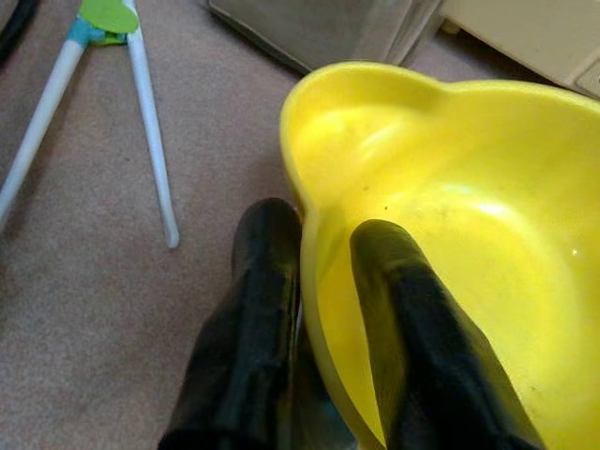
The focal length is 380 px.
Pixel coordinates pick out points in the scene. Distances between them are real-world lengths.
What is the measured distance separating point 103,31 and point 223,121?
0.215ft

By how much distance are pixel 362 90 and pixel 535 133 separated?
6.1cm

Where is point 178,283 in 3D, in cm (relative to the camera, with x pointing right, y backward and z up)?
(-4.1, -12.3, -2.0)

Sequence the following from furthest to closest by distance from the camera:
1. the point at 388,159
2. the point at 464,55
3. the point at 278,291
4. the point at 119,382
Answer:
the point at 464,55
the point at 388,159
the point at 119,382
the point at 278,291

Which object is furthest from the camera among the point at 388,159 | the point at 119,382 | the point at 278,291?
the point at 388,159

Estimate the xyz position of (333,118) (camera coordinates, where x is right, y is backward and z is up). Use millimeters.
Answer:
(10, -121, 34)

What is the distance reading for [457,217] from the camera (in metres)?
0.141

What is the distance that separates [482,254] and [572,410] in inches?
2.13

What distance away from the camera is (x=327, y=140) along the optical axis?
4.77 inches

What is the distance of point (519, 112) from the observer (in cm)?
12.2

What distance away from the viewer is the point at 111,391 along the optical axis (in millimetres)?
103

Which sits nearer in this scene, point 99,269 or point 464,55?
point 99,269

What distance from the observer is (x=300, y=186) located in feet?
0.310

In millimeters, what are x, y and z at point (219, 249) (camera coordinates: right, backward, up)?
(-29, -133, -9)

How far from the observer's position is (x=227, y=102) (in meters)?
0.175

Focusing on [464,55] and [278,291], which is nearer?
[278,291]

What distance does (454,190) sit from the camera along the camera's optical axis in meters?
0.141

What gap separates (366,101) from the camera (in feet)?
0.396

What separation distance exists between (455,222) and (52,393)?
0.137 metres

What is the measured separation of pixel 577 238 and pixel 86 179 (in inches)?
6.93

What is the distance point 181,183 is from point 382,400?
10.7 cm

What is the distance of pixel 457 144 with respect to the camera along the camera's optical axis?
5.13 inches

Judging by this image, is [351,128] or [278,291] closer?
[278,291]
